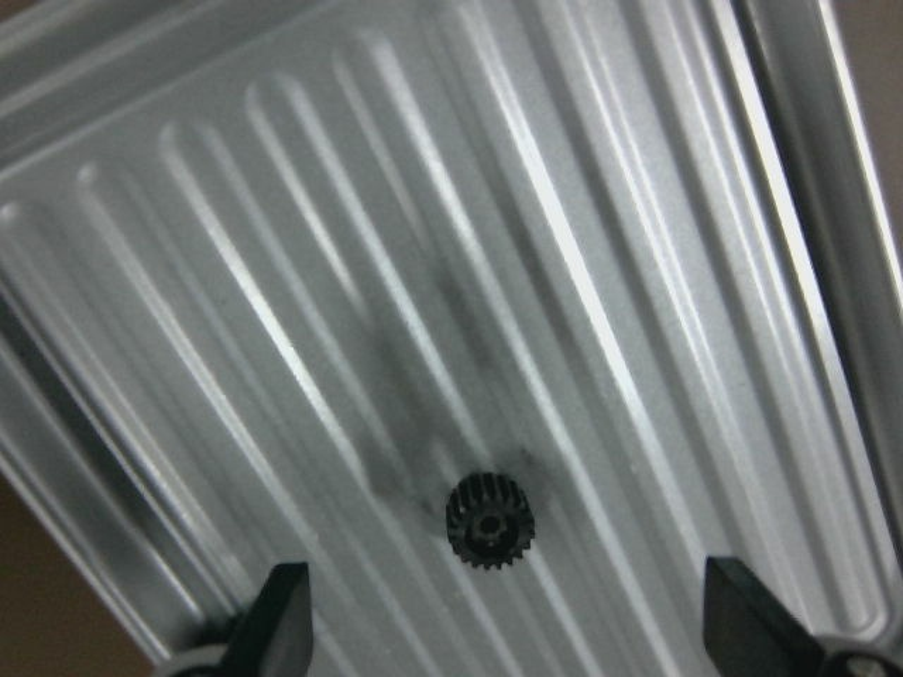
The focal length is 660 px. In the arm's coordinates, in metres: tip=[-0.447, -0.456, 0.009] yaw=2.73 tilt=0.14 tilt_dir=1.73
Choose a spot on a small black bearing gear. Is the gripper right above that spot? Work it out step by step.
Small black bearing gear: pixel (487, 522)
Going straight down, the gripper lands at: (500, 566)
Gap right in the picture: about -0.003 m
Gap up in the picture: about 0.010 m
Picture right, in the arm's axes = (cos(yaw), sin(yaw)) = (cos(2.73), sin(2.73)) = (-0.916, 0.400)
Picture up, in the arm's axes = (-sin(yaw), cos(yaw)) = (-0.400, -0.916)
Move = gap right * picture right + gap up * picture up = -0.003 * (-0.916, 0.400) + 0.010 * (-0.400, -0.916) = (-0.001, -0.010) m
New position = tip + move = (-0.447, -0.456) + (-0.001, -0.010) = (-0.448, -0.466) m
Distance to move = sqrt((-0.001)^2 + (-0.010)^2) = 0.010 m
Lined up (within 0.02 m)? 0.010 < 0.02, so yes
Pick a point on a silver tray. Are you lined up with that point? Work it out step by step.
Silver tray: pixel (591, 210)
Going straight down, the gripper lands at: (500, 566)
Gap right in the picture: about 0.023 m
Gap up in the picture: about 0.087 m
Picture right, in the arm's axes = (cos(yaw), sin(yaw)) = (cos(2.73), sin(2.73)) = (-0.916, 0.400)
Picture up, in the arm's axes = (-sin(yaw), cos(yaw)) = (-0.400, -0.916)
Move = gap right * picture right + gap up * picture up = 0.023 * (-0.916, 0.400) + 0.087 * (-0.400, -0.916) = (-0.056, -0.070) m
New position = tip + move = (-0.447, -0.456) + (-0.056, -0.070) = (-0.503, -0.526) m
Distance to move = sqrt((-0.056)^2 + (-0.070)^2) = 0.090 m
Lined up (within 0.02 m)? 0.090 >= 0.02, so no
